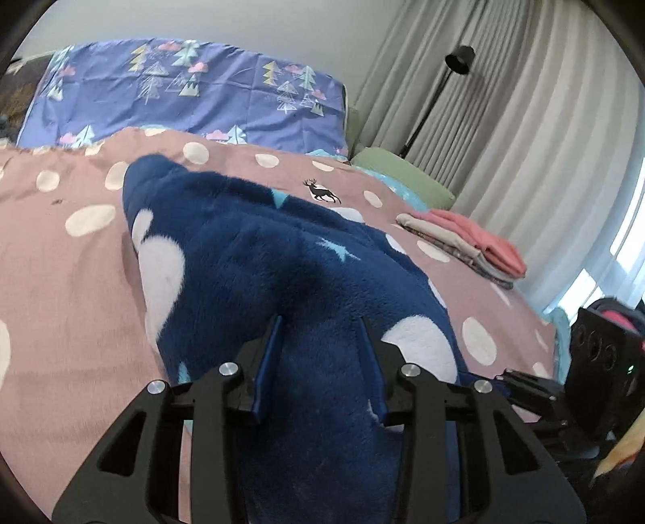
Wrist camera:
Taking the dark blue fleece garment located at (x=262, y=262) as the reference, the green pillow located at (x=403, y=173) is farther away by 925 mm.
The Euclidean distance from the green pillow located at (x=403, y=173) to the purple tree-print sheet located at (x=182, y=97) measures 996 mm.
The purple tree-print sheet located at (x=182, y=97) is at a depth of 669 mm.
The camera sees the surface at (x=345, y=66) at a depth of 1132 mm.
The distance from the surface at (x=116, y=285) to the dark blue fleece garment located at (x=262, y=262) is 140 mm.
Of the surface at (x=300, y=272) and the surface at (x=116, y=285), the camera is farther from the surface at (x=116, y=285).
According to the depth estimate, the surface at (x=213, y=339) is 99 mm from the camera.
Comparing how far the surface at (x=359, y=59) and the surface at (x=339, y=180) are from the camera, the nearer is the surface at (x=339, y=180).
